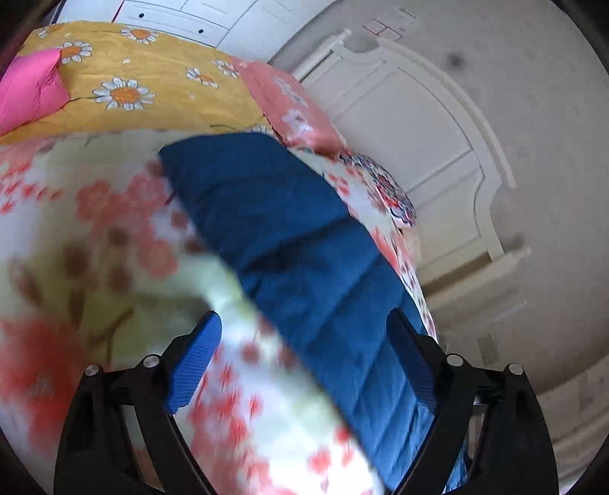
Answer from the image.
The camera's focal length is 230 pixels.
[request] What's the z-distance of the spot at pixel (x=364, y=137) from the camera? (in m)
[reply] 1.036 meters.
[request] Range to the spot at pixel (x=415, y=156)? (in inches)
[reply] 35.8 inches.
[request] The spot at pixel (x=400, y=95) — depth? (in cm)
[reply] 88.2 centimeters.
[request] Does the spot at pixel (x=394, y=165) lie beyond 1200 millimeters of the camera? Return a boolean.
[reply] False
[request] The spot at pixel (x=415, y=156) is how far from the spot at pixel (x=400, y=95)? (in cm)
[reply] 32.9 centimeters.
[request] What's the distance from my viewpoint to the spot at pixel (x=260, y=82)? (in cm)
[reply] 74.6 centimeters.
